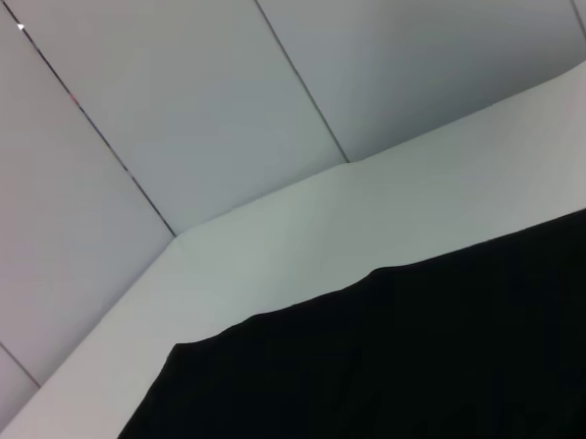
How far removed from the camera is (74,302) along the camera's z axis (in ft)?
3.471

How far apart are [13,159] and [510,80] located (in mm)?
781

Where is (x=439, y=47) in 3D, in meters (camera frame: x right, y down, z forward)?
(0.207, -0.243, 0.878)

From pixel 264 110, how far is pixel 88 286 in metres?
0.433

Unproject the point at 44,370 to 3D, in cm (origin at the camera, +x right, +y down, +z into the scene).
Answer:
(-39.3, 23.9, 98.9)

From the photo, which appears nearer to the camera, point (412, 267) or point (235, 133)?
point (412, 267)

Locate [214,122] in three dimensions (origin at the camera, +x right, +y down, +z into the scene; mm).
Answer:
(-134, -166, 1062)

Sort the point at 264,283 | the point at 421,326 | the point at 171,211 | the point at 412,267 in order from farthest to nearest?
the point at 171,211 > the point at 264,283 > the point at 412,267 > the point at 421,326

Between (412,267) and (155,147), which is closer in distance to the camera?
(412,267)

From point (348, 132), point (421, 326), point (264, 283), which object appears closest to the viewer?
point (421, 326)

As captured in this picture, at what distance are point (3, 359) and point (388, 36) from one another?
744mm

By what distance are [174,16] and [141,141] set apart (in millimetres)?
255

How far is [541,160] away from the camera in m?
0.651

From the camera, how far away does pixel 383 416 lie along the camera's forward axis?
17.59 inches

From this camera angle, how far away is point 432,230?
2.146ft

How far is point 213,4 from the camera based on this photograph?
94.2 centimetres

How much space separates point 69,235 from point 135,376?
1.270ft

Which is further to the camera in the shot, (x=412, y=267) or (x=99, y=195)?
(x=99, y=195)

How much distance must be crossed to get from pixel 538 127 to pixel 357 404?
0.426 meters

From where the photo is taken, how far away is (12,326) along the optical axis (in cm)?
96.4

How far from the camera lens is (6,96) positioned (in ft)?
3.393

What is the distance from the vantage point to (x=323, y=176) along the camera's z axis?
1025 millimetres

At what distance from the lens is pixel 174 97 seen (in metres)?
1.060
